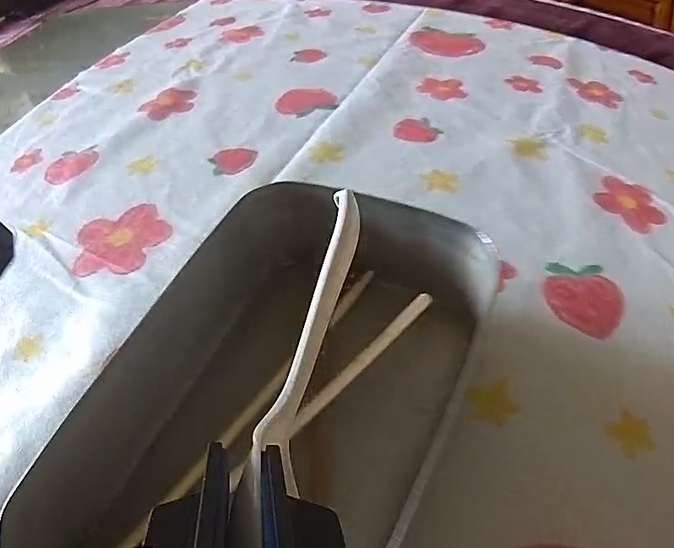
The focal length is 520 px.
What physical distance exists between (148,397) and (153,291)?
87 millimetres

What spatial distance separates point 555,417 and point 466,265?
0.261 feet

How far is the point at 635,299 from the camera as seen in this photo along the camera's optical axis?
0.260 m

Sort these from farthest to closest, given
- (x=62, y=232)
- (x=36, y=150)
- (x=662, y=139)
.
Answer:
(x=36, y=150)
(x=662, y=139)
(x=62, y=232)

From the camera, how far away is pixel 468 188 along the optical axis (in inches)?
12.87

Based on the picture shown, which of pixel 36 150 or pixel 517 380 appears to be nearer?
pixel 517 380

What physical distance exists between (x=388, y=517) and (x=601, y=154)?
312 millimetres

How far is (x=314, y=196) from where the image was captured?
0.246 metres

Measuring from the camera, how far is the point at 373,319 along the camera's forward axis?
25.3 cm

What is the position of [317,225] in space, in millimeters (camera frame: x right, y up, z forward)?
(-9, 24, 257)

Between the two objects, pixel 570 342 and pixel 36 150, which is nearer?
pixel 570 342

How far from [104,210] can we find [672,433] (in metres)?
0.367

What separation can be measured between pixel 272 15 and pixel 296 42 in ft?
0.365

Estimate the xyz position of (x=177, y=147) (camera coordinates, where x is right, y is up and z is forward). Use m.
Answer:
(-0.119, 0.100, 0.381)

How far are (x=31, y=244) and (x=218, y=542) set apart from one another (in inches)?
12.11

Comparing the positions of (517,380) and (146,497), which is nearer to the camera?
(146,497)

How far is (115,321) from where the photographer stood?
262 mm

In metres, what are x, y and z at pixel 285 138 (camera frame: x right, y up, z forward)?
(-0.036, 0.101, 0.377)

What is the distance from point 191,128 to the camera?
1.315 feet

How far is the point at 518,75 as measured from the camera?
1.459ft

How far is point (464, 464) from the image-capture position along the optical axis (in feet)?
0.665

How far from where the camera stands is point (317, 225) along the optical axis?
0.257 meters

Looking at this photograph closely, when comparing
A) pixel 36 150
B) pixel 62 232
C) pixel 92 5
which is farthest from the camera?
pixel 92 5
